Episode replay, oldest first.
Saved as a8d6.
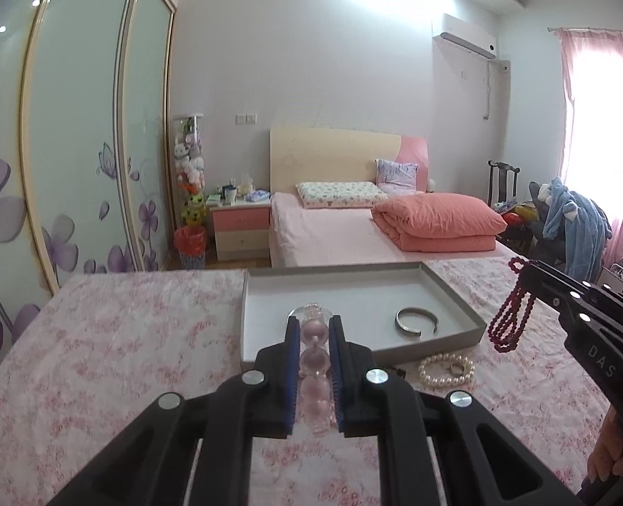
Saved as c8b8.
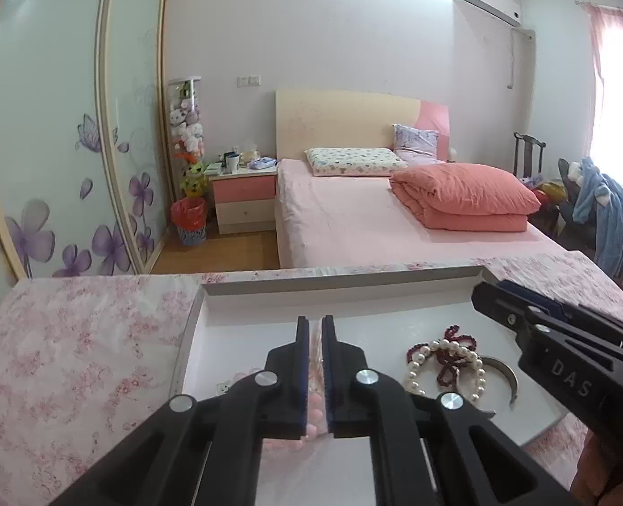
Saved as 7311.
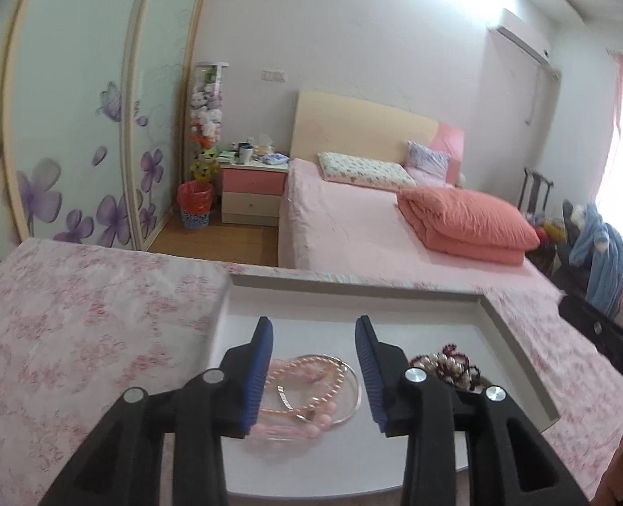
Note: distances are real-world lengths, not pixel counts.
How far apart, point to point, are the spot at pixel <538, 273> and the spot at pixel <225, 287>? 5.5 ft
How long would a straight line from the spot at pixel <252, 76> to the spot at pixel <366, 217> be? 4.6 ft
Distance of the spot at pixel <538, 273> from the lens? 3.8 ft
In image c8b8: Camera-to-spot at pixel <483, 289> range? 0.4 ft
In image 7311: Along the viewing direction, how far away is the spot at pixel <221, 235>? 5.9 ft
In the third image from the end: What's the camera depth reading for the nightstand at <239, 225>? 6.6 ft
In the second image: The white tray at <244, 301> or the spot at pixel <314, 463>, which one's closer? the spot at pixel <314, 463>
